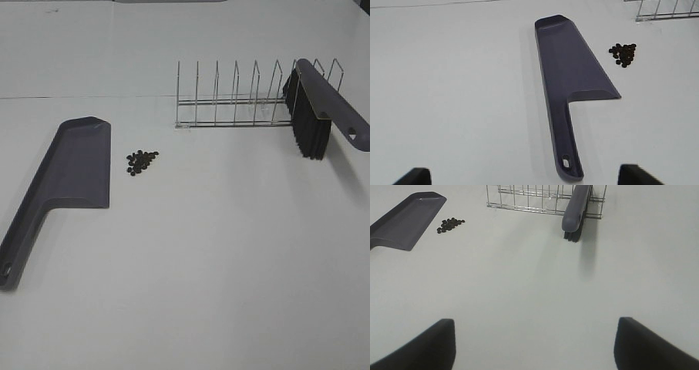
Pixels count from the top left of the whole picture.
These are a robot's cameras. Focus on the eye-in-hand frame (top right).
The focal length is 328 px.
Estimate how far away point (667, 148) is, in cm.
44.1
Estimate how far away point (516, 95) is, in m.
0.504
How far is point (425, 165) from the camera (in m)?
0.422
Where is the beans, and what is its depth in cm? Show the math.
Location: (623, 53)
Endpoints: (612, 55), (633, 55)
Size in the image = 633 - 612 = 21 px
Actual size ≈ 3.6 cm
Distance = focal length · actual size / size in the image = 328 · 3.6 / 21 = 56.2 cm
